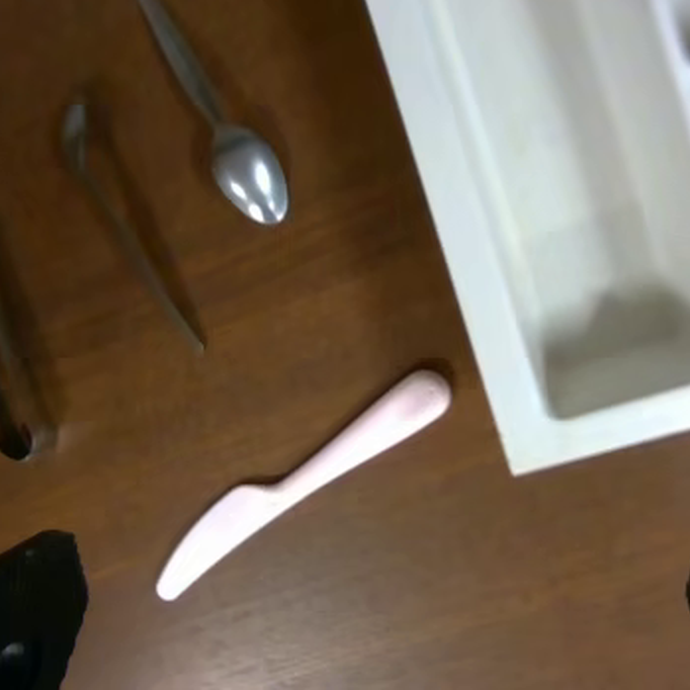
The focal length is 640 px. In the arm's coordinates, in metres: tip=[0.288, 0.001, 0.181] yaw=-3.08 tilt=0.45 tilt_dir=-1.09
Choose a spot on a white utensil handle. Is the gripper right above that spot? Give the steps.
White utensil handle: at (414, 404)
Where the gripper would land: (473, 392)
Gap right in the image ≈ -0.024 m
Gap up in the image ≈ -0.005 m
Image right, in the arm's axes = (cos(yaw), sin(yaw)) = (cos(-3.08), sin(-3.08)) = (-0.998, -0.062)
Image up, in the arm's axes = (-sin(yaw), cos(yaw)) = (0.062, -0.998)
Move = gap right × image right + gap up × image up = -0.024 × (-0.998, -0.062) + (-0.005) × (0.062, -0.998) = (0.024, 0.006) m
Target = tip + move = (0.288, 0.001) + (0.024, 0.006) = (0.312, 0.007) m
Distance to move = √(0.024² + 0.006²) = 0.025 m
Lined up (within 0.02 m)? 0.025 ≥ 0.02, so no
